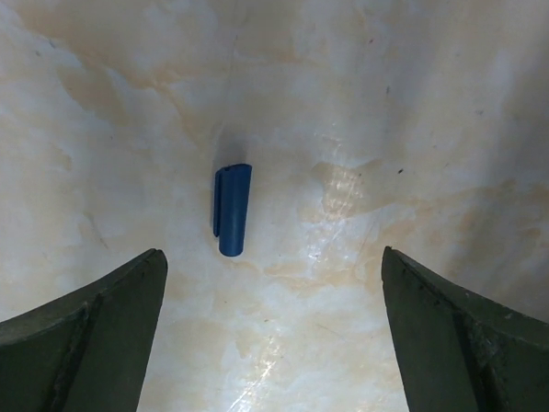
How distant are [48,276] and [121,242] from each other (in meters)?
0.039

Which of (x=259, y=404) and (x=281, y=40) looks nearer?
(x=281, y=40)

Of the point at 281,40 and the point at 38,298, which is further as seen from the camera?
the point at 38,298

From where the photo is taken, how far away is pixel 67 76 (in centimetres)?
14.6

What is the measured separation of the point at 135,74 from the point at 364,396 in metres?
0.219

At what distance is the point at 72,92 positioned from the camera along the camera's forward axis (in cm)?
14.8

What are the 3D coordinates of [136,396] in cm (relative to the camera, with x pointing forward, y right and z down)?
(11.9, -4.2, 5.8)

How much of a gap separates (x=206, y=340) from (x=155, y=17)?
154 millimetres

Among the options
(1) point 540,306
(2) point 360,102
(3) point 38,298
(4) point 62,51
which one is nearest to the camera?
(4) point 62,51

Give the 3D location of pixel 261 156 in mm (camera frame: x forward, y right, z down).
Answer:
(169, -5, -21)

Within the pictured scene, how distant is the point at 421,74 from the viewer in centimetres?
16.2

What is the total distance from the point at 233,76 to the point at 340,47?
4.3 cm

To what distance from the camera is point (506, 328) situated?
77mm

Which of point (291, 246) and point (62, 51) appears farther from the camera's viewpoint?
point (291, 246)

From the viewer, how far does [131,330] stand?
11.3 centimetres

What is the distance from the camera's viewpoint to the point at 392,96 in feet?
0.539

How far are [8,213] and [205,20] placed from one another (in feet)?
0.375

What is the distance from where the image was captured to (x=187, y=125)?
159mm

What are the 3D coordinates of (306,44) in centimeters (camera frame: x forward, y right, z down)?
(15.2, 1.2, -6.2)

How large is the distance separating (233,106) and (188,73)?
0.068ft

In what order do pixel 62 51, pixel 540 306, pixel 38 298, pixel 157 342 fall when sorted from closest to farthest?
1. pixel 62 51
2. pixel 38 298
3. pixel 157 342
4. pixel 540 306

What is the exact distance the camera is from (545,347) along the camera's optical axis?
6.2 centimetres

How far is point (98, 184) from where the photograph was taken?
16.5 cm
